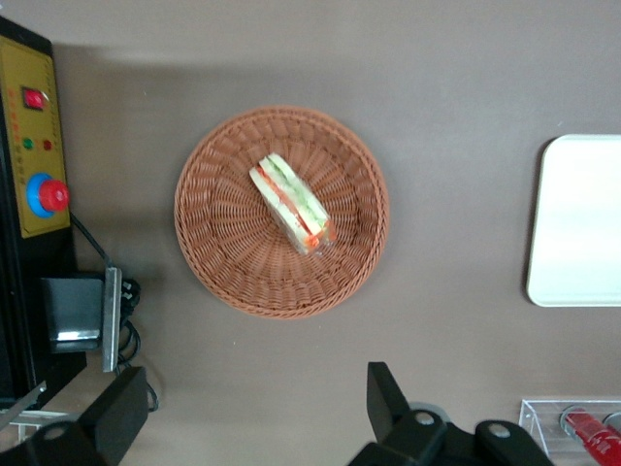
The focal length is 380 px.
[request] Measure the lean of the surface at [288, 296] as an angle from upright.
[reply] 42 degrees
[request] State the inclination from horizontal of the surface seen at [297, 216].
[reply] 39 degrees
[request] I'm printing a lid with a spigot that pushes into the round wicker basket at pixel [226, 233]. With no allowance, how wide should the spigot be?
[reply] 27.5 cm
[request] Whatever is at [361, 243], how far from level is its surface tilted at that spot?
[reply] 56 degrees
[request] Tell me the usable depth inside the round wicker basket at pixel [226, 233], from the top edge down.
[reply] 4.3 cm
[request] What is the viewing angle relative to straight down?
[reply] 11 degrees
